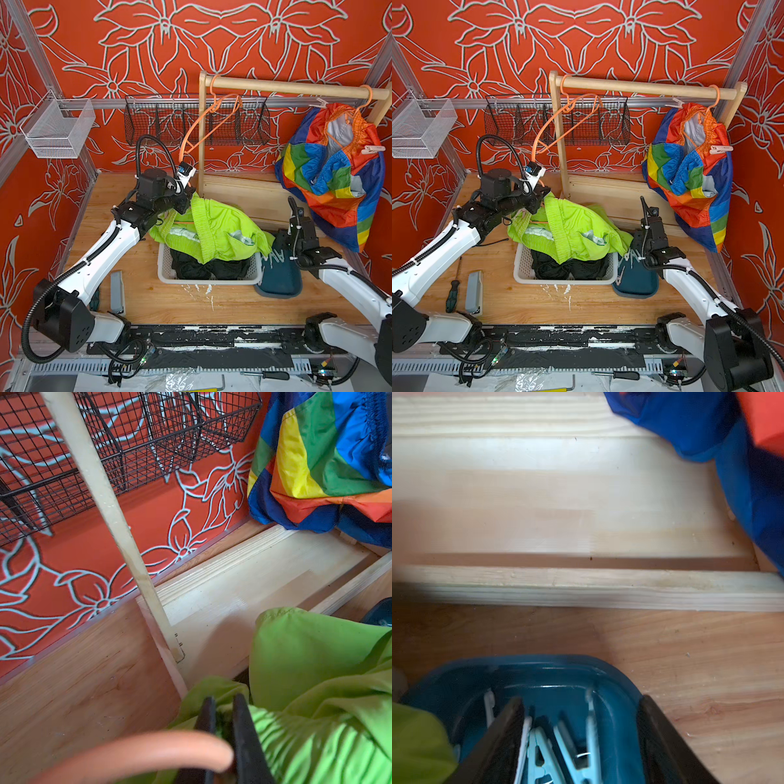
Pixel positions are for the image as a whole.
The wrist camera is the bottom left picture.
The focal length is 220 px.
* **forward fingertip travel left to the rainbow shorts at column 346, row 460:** 36.8 cm
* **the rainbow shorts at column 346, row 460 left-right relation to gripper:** right
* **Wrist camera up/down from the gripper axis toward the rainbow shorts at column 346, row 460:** up
